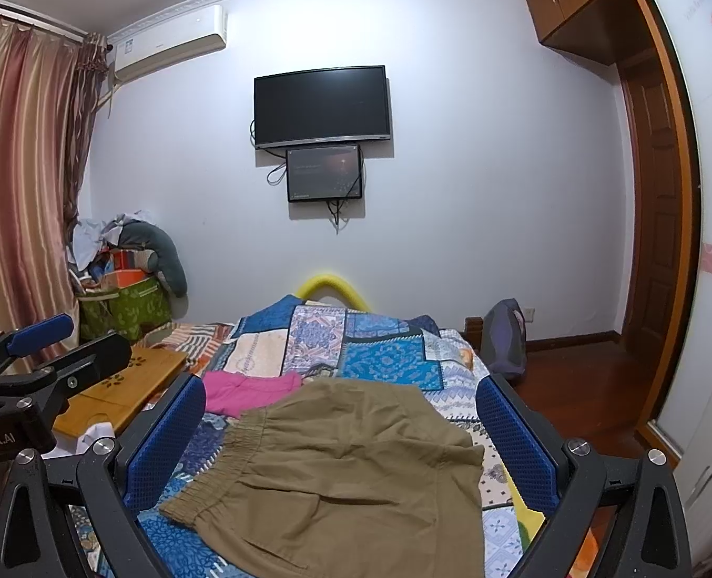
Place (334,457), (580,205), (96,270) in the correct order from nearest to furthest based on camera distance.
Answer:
(334,457) → (96,270) → (580,205)

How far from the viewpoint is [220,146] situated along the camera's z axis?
1615 mm

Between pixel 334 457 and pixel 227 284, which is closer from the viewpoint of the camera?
pixel 334 457

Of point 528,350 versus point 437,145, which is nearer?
point 437,145

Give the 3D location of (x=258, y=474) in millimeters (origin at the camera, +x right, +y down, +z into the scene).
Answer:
(-122, 240, 357)

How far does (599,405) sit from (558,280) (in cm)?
83.4

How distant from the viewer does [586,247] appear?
170.7cm

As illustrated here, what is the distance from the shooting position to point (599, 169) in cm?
157.7

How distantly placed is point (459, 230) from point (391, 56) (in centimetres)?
106.5

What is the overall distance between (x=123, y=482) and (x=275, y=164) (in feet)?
5.858

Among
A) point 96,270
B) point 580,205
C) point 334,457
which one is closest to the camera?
point 334,457

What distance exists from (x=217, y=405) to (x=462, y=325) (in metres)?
1.503

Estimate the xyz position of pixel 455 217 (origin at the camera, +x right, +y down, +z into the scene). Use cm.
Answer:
(54.5, -38.6, 168.8)

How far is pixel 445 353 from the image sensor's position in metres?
0.798

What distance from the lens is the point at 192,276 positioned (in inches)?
70.45

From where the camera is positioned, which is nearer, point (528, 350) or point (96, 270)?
point (96, 270)

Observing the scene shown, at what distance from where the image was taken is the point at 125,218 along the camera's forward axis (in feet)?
4.970

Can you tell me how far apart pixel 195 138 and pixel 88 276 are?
1.041 m

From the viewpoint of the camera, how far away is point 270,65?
1491 millimetres

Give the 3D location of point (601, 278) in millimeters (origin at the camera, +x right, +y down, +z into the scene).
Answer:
(1678, -68, 1756)

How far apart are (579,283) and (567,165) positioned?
0.757 m

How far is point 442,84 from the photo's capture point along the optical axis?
1503 mm

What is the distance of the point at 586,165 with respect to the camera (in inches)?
62.11
